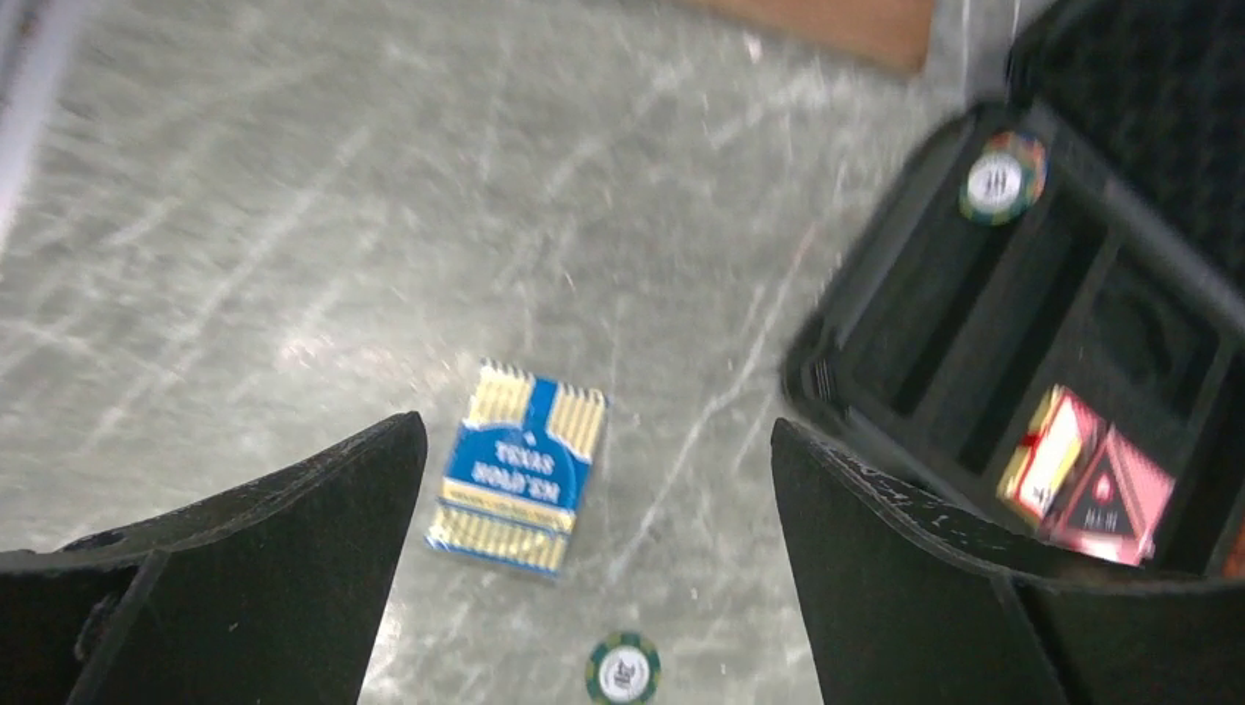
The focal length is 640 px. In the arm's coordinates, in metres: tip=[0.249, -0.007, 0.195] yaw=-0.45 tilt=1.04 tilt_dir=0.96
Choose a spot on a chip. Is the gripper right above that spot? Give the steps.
Chip: at (624, 664)
Where the gripper would land: (519, 436)
Offset right in the image ≈ 0.061 m
Offset up in the image ≈ -0.117 m
Image right, in the arm's axes = (cos(yaw), sin(yaw)) = (cos(-0.45), sin(-0.45)) = (0.900, -0.435)
Image up, in the arm's axes = (-sin(yaw), cos(yaw)) = (0.435, 0.900)
Move = offset right × image right + offset up × image up = 0.061 × (0.900, -0.435) + (-0.117) × (0.435, 0.900) = (0.004, -0.132) m
New position = tip + move = (0.249, -0.007) + (0.004, -0.132) = (0.253, -0.139) m
Distance to move = √(0.004² + (-0.132)²) = 0.132 m
Lined up (within 0.02 m)? 0.132 ≥ 0.02, so no
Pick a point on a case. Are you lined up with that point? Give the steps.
Case: at (1078, 297)
Where the gripper would land: (519, 436)
Offset right in the image ≈ 0.307 m
Offset up in the image ≈ 0.082 m
Image right, in the arm's axes = (cos(yaw), sin(yaw)) = (cos(-0.45), sin(-0.45)) = (0.900, -0.435)
Image up, in the arm's axes = (-sin(yaw), cos(yaw)) = (0.435, 0.900)
Move = offset right × image right + offset up × image up = 0.307 × (0.900, -0.435) + 0.082 × (0.435, 0.900) = (0.312, -0.060) m
New position = tip + move = (0.249, -0.007) + (0.312, -0.060) = (0.561, -0.067) m
Distance to move = √(0.312² + (-0.060)²) = 0.318 m
Lined up (within 0.02 m)? 0.318 ≥ 0.02, so no
